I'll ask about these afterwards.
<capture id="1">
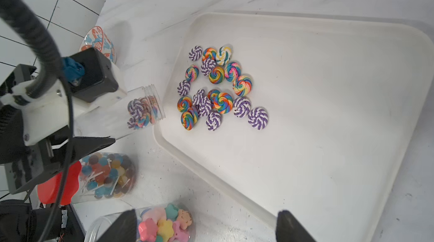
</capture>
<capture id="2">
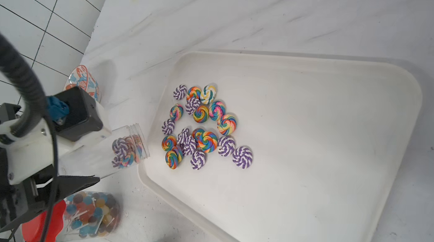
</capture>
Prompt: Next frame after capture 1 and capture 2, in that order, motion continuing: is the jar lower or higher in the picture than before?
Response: Lower

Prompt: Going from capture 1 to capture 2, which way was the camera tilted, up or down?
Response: Up

